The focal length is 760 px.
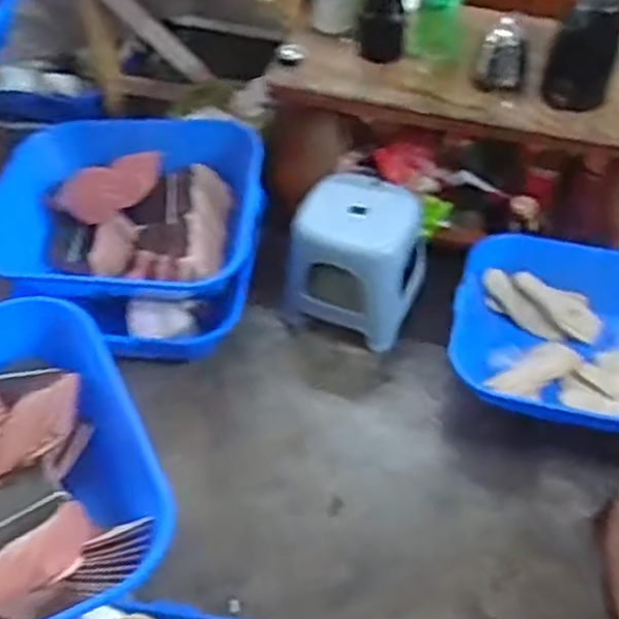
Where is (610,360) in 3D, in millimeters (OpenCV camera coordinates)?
(751, 127, 1861)

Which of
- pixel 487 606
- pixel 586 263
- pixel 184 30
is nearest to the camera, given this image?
pixel 487 606

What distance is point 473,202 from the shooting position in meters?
2.198

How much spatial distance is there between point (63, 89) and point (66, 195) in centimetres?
72.4

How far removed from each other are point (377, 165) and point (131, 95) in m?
0.874

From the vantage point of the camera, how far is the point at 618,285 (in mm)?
1901

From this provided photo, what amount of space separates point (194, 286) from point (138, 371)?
229 mm

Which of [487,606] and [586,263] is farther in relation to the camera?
[586,263]

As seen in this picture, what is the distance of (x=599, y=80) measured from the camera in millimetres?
1745

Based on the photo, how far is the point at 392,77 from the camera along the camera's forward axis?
6.560 ft

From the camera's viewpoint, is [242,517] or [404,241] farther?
[404,241]

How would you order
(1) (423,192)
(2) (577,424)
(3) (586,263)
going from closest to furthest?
(2) (577,424) < (3) (586,263) < (1) (423,192)

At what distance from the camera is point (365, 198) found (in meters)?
1.840

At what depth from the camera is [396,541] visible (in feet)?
5.275

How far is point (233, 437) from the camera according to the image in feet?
5.668

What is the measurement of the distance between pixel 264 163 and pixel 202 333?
1.545 ft

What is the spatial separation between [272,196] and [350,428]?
67.3cm

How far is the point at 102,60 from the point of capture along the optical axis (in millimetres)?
2461

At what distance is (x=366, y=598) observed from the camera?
5.045ft

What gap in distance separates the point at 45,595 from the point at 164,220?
1.053 m

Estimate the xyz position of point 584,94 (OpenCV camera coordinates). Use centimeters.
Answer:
(62.6, -48.9, 172.8)

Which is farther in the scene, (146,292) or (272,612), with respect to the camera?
(146,292)

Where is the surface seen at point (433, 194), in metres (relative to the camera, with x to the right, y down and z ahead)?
(0.347, -0.323, 2.139)
